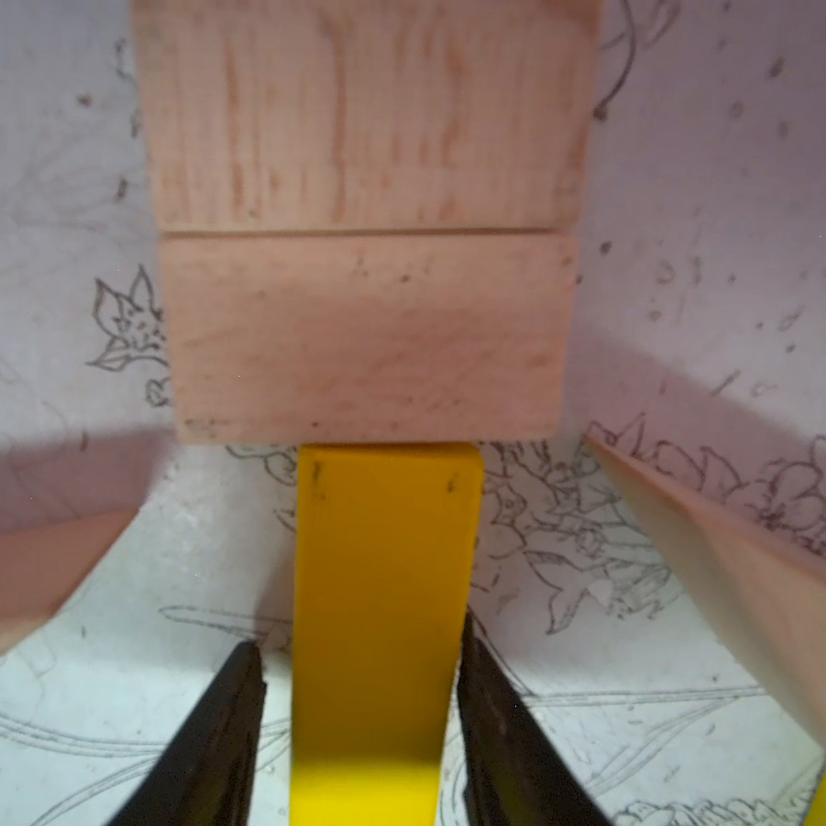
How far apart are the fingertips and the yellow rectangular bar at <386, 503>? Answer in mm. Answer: Roughly 41 millimeters
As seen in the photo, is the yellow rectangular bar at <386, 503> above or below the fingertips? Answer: Above
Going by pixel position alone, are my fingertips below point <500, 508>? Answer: Yes
